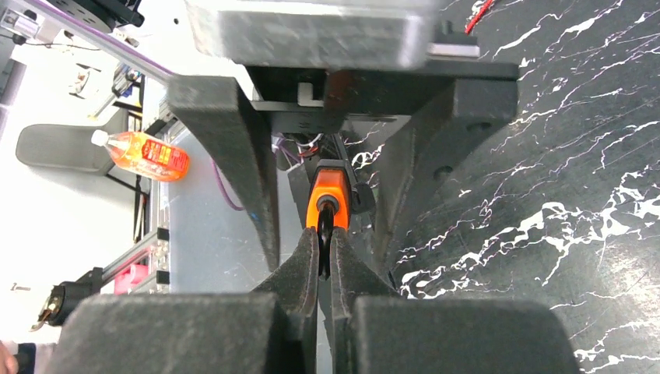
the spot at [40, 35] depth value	748 millimetres.
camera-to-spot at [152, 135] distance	1025 millimetres.
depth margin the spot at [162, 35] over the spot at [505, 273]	324 millimetres.
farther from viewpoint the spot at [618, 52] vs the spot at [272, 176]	The spot at [618, 52].
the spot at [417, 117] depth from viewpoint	135 millimetres.
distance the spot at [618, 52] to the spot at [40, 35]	1059 millimetres.
